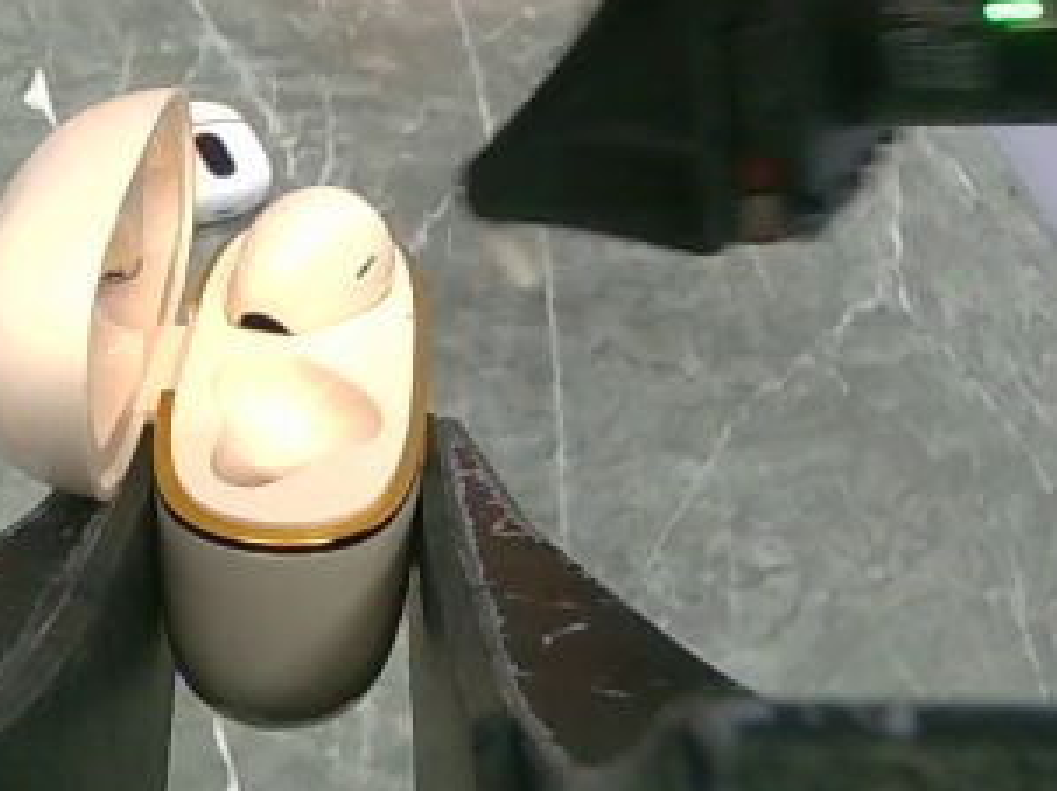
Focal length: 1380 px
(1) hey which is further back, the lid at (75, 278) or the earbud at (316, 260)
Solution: The earbud
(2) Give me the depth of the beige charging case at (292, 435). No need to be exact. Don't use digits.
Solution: Twelve centimetres
